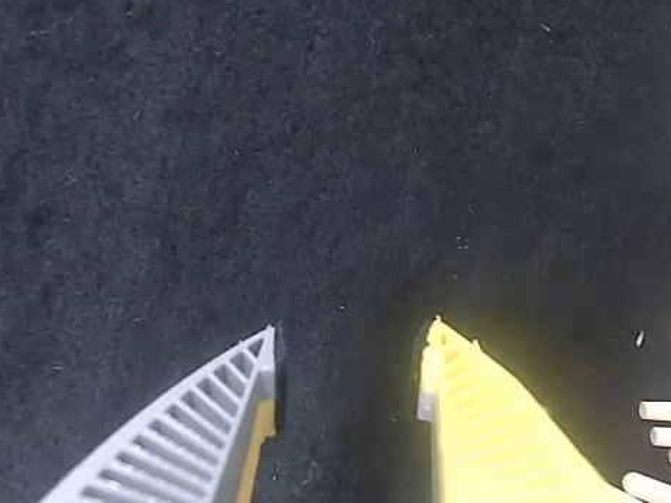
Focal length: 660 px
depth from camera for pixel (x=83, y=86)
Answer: It's roughly 17.6 centimetres from the lens.
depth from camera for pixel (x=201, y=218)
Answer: It's roughly 17.1 centimetres from the lens.
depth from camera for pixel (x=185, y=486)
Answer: It's roughly 8.7 centimetres from the lens.
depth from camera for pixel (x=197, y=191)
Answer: It's roughly 17.2 centimetres from the lens.
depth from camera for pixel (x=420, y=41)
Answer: It's roughly 17.5 centimetres from the lens.
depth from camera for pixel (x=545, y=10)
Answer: It's roughly 17.5 centimetres from the lens.
